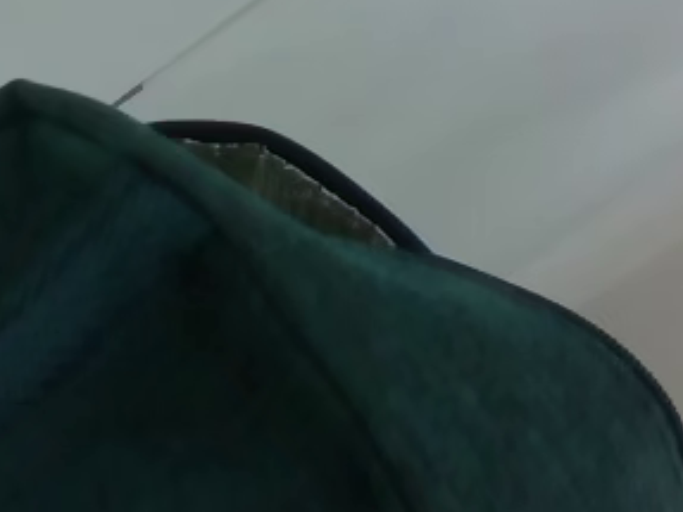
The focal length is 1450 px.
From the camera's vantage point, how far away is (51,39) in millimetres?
616

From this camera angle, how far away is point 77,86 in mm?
660

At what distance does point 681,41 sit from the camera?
3.556 ft

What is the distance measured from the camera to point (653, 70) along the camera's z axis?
3.603 feet

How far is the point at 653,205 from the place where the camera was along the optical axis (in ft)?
4.78

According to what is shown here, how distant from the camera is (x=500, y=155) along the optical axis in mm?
1068

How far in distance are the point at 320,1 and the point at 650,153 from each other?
0.63 meters

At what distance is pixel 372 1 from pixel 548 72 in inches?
10.21

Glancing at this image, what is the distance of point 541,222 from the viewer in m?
1.28

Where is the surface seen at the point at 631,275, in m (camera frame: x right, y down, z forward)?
(0.318, 0.019, 1.652)

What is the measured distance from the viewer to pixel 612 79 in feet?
3.51

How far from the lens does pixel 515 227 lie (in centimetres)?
124.6

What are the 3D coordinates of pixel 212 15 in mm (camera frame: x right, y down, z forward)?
(-60, -114, 676)

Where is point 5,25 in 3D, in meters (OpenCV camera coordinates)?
(-0.139, -0.096, 0.588)
